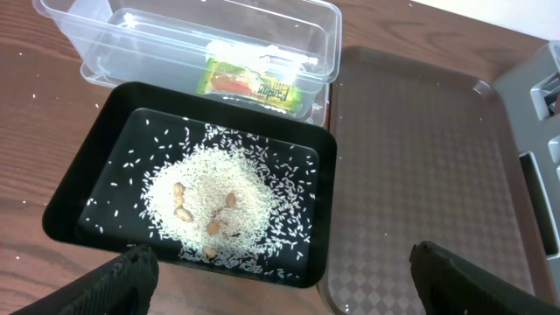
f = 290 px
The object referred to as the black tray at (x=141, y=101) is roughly 27.2 centimeters long.
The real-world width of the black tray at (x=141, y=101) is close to 18.9 centimeters.
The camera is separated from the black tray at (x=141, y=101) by 35.6 centimeters.
